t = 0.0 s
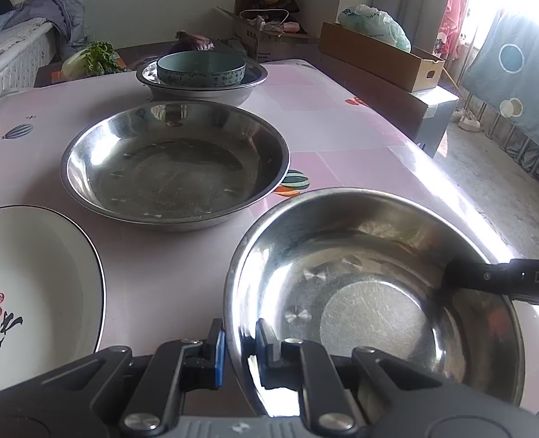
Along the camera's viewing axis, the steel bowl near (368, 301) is 192 millimetres out.
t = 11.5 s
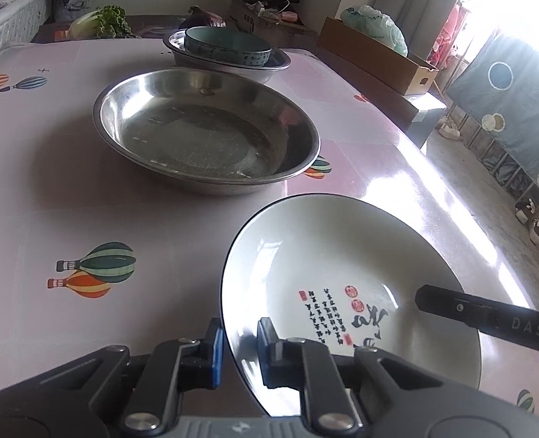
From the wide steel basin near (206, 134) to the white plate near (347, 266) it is 181 millimetres.
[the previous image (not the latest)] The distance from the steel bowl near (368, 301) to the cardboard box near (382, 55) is 987 millimetres.
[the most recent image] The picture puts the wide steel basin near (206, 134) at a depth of 304 millimetres.
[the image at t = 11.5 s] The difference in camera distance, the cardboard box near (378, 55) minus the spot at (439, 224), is 635 millimetres.
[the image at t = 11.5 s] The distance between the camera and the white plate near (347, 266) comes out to 217 millimetres.
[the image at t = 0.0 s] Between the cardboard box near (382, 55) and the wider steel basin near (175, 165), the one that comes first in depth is the wider steel basin.
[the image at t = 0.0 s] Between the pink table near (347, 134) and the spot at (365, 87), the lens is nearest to the pink table near (347, 134).
